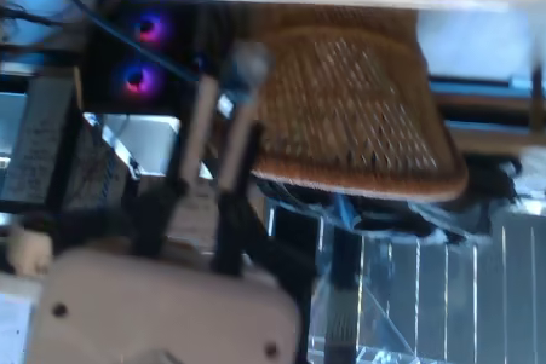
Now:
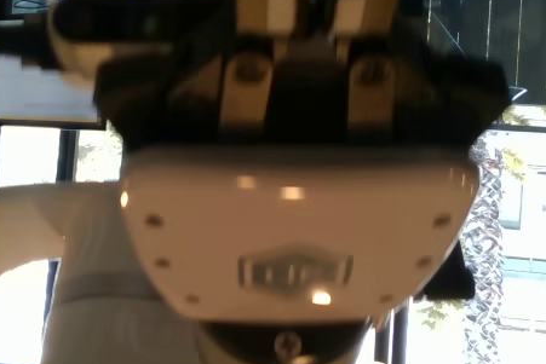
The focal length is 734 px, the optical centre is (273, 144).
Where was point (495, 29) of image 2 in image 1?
[423, 305]
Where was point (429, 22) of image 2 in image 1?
[360, 294]
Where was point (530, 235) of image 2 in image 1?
out of view
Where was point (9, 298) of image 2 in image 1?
out of view
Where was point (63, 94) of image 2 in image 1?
out of view
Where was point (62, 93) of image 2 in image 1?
out of view
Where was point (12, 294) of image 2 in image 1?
out of view
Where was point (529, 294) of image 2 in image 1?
out of view
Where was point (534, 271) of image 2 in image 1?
out of view
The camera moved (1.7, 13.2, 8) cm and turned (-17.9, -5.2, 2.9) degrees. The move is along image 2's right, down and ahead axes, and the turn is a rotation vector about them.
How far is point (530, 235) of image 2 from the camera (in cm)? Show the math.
In image 1: out of view, so can't triangulate
Depth ≈ 355.4 cm
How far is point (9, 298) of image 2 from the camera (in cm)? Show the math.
In image 1: out of view, so can't triangulate
Depth ≈ 315.1 cm
